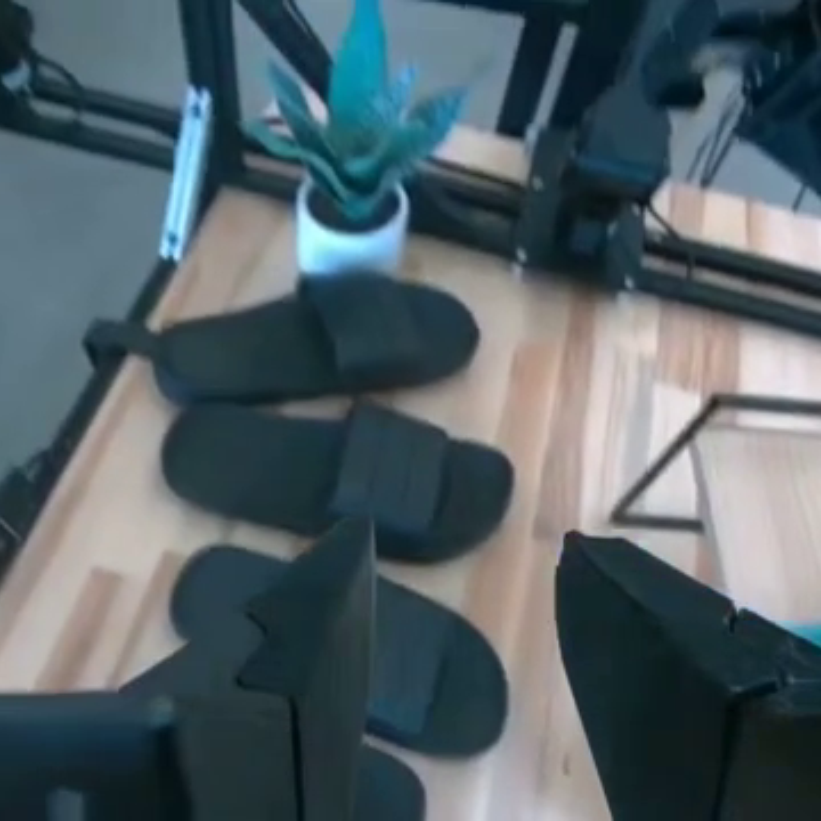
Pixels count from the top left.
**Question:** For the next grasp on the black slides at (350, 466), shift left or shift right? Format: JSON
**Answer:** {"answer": "left"}

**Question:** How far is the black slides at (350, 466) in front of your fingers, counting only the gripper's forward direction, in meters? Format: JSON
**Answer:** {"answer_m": 0.384}

